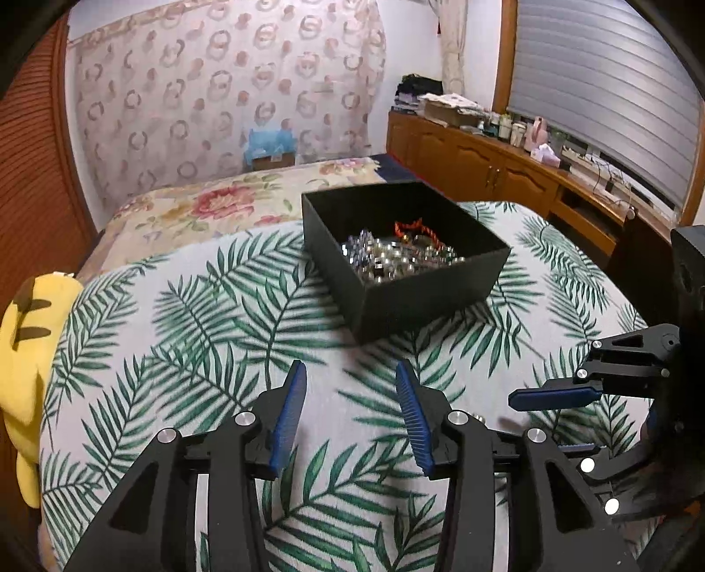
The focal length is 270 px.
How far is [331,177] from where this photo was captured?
114.1cm

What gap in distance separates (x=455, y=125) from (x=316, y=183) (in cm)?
103.8

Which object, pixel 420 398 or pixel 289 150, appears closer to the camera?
pixel 420 398

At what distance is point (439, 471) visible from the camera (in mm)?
65

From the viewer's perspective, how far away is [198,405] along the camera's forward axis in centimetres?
14.1

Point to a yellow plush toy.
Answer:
[26, 352]

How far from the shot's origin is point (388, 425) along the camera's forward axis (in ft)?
0.472

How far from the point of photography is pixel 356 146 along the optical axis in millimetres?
1922

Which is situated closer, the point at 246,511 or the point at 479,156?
the point at 246,511

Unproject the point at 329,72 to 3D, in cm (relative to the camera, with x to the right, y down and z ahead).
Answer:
(-16.5, -164.2, 144.0)

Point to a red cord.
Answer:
[412,228]

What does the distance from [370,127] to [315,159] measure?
540 millimetres

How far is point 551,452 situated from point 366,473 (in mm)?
99

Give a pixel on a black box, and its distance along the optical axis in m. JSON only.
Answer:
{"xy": [434, 288], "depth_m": 0.168}

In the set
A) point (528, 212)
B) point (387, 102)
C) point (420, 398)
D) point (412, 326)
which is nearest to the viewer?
point (420, 398)

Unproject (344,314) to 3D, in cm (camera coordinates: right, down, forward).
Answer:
(-0.5, 1.1, 19.2)

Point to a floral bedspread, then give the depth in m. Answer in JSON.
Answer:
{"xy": [211, 204], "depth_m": 0.935}

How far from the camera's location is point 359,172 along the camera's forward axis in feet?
3.941

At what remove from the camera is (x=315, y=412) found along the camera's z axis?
0.483 feet

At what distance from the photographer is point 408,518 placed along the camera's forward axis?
105 mm

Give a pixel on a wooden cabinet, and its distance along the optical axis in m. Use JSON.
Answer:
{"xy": [485, 167], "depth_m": 1.261}

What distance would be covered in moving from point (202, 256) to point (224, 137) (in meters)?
1.836
